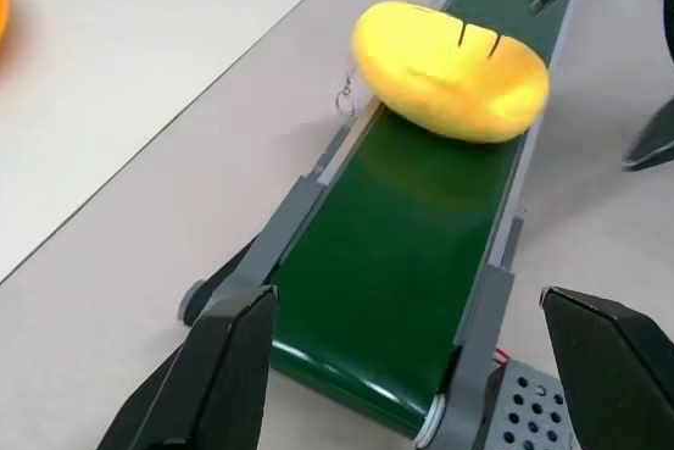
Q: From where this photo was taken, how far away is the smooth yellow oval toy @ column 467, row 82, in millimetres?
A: 243
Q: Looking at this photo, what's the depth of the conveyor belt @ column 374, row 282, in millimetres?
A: 209
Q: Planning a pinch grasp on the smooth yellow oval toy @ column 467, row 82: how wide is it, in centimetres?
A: 5.8
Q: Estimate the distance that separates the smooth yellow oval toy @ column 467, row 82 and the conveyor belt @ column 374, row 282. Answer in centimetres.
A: 11.6
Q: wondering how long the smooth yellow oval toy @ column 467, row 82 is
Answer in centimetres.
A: 10.7
